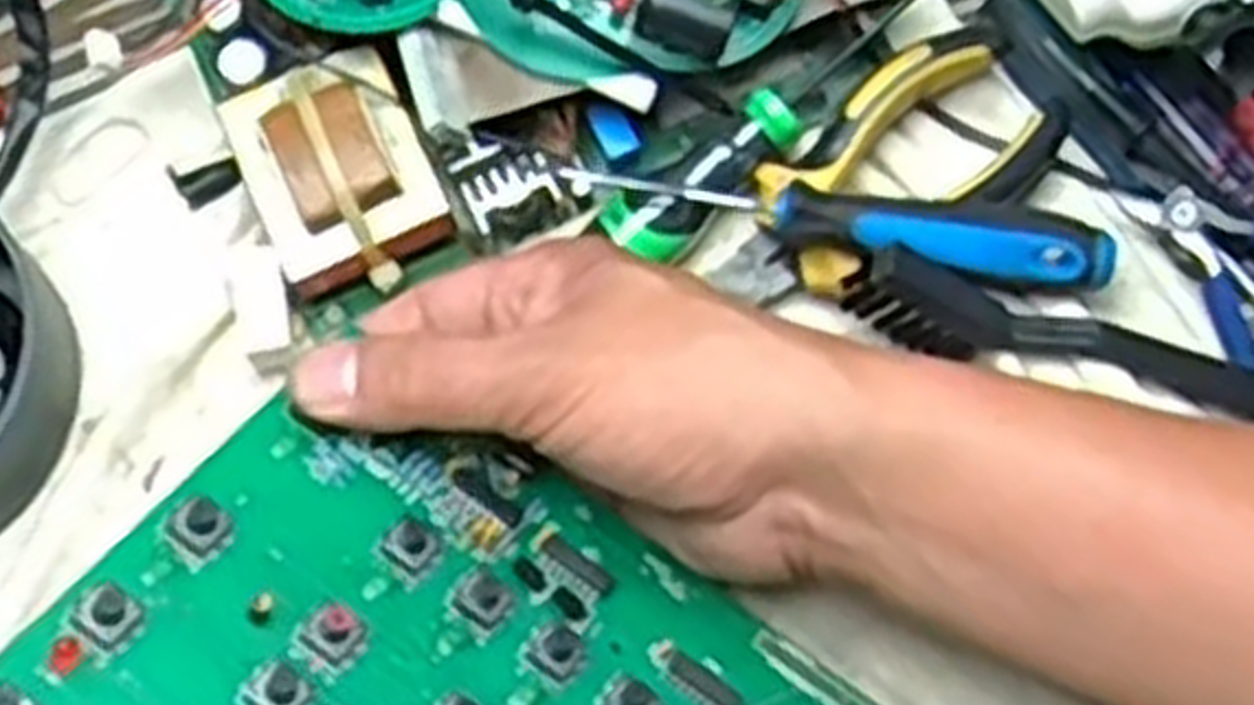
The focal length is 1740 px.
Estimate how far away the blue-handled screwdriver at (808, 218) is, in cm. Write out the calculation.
Opposite edges: (562, 172), (1118, 254)
True size across the view ≈ 15.4 cm
Size in pixels = sqrt((1118 - 562)^2 + (254 - 172)^2) = 562 px
Depth = focal length * true size / size in pixels = 1740 * 15.4 / 562 = 47.7 cm
